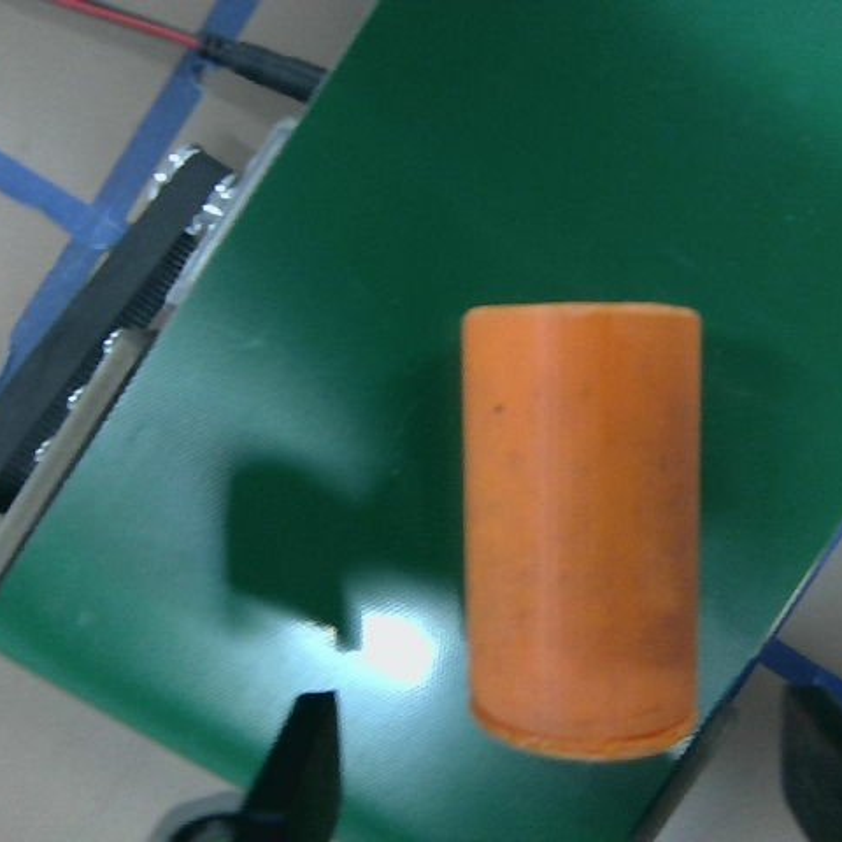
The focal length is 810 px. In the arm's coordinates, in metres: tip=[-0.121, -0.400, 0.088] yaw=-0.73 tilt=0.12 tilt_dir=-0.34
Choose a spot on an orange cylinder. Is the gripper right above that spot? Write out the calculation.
Orange cylinder: at (583, 393)
Spot straight below the gripper: (555, 715)
Offset right in the picture ≈ 0.005 m
Offset up in the picture ≈ 0.063 m
Picture right, in the arm's axes = (cos(yaw), sin(yaw)) = (cos(-0.73), sin(-0.73)) = (0.745, -0.667)
Picture up, in the arm's axes = (-sin(yaw), cos(yaw)) = (0.667, 0.745)
Move = offset right * picture right + offset up * picture up = 0.005 * (0.745, -0.667) + 0.063 * (0.667, 0.745) = (0.046, 0.044) m
Goal = tip + move = (-0.121, -0.400) + (0.046, 0.044) = (-0.075, -0.356) m
Length of the move = sqrt(0.046^2 + 0.044^2) = 0.064 m
Lined up (within 0.02 m)? 0.064 >= 0.02, so no
